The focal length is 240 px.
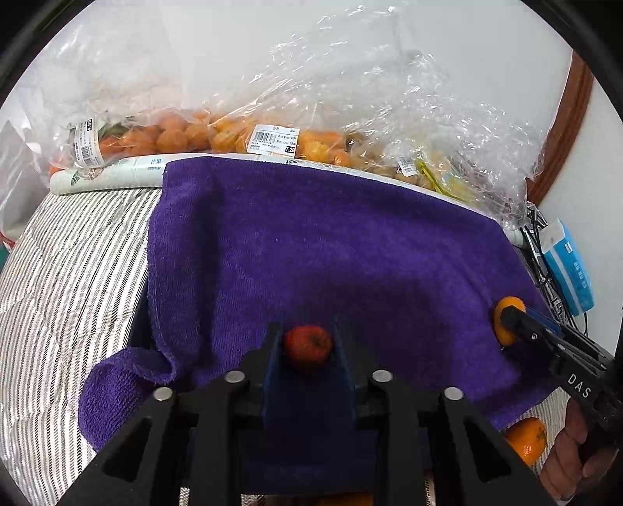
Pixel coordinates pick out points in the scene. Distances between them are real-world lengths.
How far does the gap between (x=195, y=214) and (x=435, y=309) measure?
0.600 ft

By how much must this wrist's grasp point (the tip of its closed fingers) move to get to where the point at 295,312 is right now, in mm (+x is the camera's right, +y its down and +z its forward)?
(-7, -10, 10)

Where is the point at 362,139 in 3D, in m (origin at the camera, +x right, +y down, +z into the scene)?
(0.066, -0.157, 0.251)

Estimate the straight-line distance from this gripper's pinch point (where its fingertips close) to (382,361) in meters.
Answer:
0.049

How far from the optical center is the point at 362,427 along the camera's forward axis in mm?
67

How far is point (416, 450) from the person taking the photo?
44 millimetres

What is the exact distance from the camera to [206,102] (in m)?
0.222

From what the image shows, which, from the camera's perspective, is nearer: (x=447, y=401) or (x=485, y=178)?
(x=447, y=401)

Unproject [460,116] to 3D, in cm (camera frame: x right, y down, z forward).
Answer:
(20.9, -21.0, 22.7)

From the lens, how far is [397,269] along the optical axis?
0.181 metres

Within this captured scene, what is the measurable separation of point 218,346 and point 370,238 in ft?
0.470

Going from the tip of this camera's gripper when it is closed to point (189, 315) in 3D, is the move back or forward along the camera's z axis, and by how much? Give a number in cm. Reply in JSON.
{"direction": "back", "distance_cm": 2.1}

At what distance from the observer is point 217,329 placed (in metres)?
0.123

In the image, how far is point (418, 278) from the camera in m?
0.179

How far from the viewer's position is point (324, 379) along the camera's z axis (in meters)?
0.118

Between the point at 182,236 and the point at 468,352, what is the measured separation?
210mm

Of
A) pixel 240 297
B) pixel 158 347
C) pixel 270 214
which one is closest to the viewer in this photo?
pixel 158 347

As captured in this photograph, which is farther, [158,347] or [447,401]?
[158,347]

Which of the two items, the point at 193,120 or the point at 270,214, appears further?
the point at 193,120

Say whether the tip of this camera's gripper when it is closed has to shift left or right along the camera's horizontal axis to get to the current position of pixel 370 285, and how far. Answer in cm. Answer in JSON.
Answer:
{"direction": "right", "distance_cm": 4.5}

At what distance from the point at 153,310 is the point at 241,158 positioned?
0.476 ft

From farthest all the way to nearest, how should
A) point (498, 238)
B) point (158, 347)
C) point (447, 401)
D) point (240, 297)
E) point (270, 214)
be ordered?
point (498, 238) → point (270, 214) → point (240, 297) → point (158, 347) → point (447, 401)

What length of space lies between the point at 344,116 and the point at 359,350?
266 mm

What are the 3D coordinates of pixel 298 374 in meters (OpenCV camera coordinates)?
(-0.004, 0.055, 0.117)

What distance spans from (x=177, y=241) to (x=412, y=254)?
0.595ft

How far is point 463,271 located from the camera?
0.198 metres

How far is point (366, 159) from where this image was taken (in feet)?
0.791
